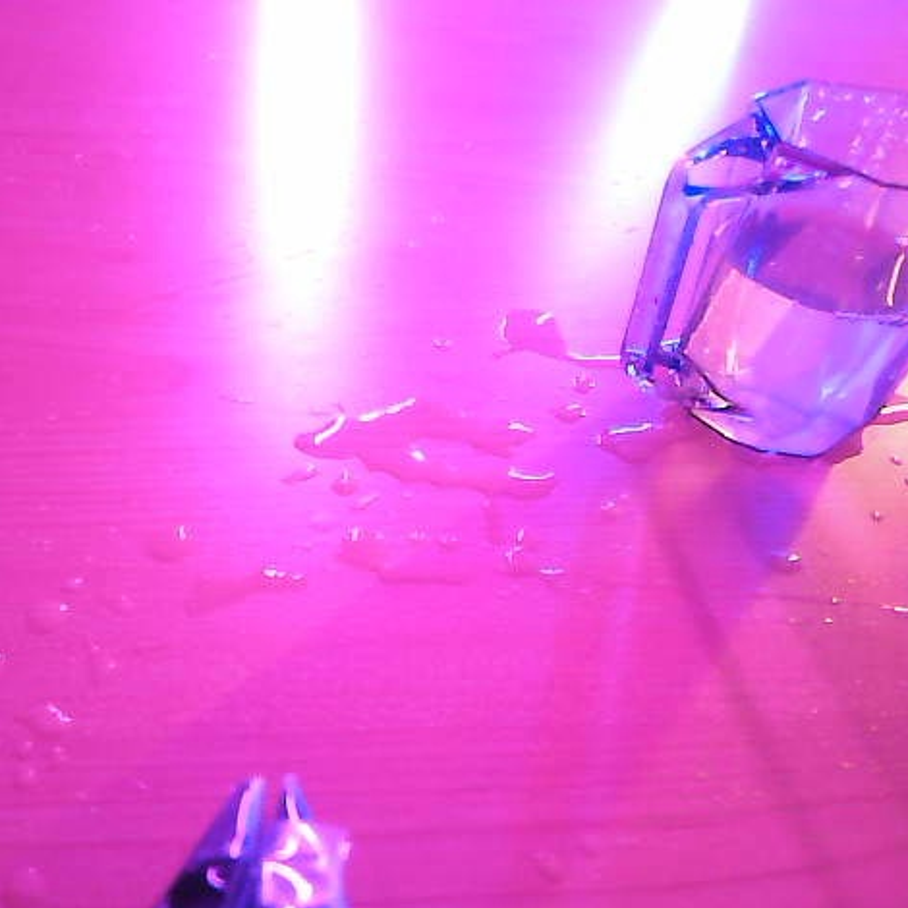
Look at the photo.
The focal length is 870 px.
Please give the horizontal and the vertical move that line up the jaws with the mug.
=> Right by 0.140 m, up by 0.003 m
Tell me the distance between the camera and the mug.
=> Approximately 0.260 m
